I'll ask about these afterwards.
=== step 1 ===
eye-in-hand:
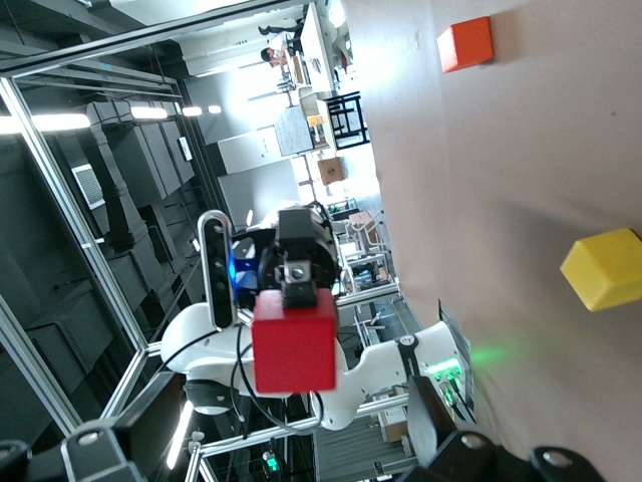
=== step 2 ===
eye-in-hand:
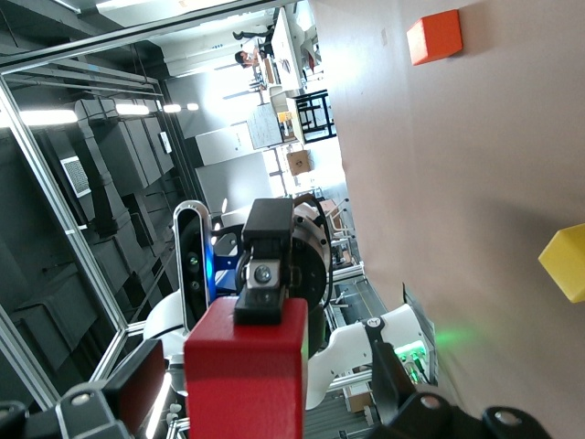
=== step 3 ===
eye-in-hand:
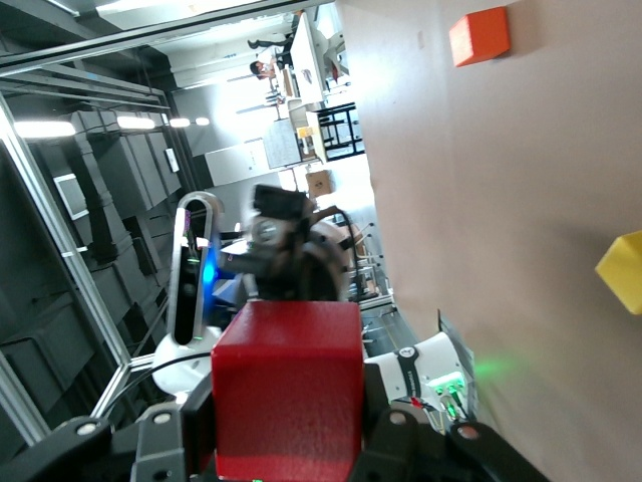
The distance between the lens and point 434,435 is 11cm.
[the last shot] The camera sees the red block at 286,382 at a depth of 13cm.
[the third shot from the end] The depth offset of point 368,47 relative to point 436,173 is 32cm.
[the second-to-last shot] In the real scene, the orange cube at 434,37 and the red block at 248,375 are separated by 46cm, point to point.
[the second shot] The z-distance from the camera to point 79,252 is 146cm.
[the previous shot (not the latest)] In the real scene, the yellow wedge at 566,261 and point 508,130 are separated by 17cm, point to point.
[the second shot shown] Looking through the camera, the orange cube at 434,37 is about 44cm away.
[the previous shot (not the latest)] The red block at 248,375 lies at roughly 16cm from the camera.
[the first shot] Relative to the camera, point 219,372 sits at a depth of 64cm.
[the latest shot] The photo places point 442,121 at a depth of 70cm.
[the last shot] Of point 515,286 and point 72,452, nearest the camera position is point 72,452.
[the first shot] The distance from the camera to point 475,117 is 57cm.
